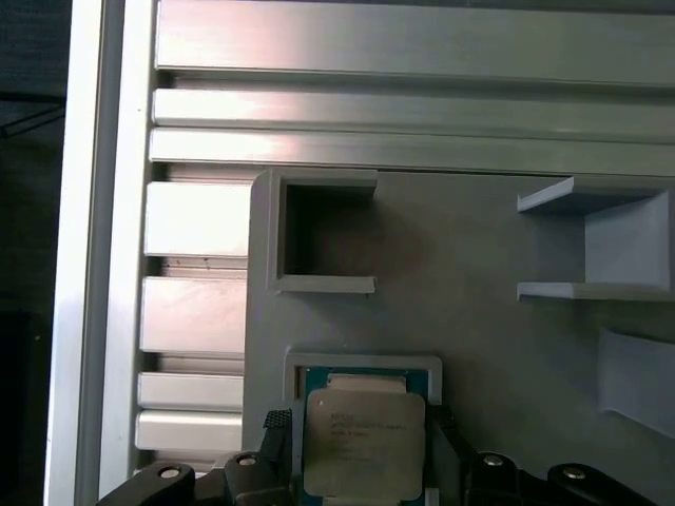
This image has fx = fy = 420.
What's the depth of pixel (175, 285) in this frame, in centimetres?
17.3 cm

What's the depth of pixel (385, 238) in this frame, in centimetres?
16.7 cm

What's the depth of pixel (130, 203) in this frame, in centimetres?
17.5 cm

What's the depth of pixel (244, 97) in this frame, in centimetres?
17.7 cm

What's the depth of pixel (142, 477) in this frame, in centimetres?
10.0 cm

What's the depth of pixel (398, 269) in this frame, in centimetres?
16.7 cm

